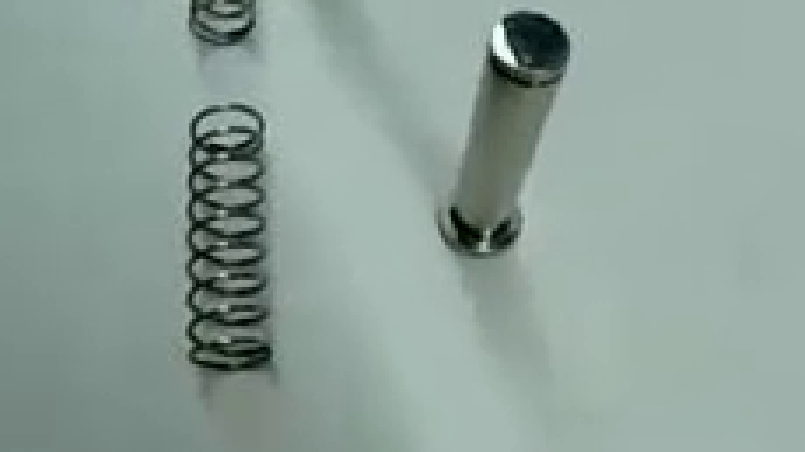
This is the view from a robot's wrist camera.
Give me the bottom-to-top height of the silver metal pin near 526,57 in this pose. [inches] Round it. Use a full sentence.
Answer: As it sits, the silver metal pin near 526,57 is 2 inches tall.
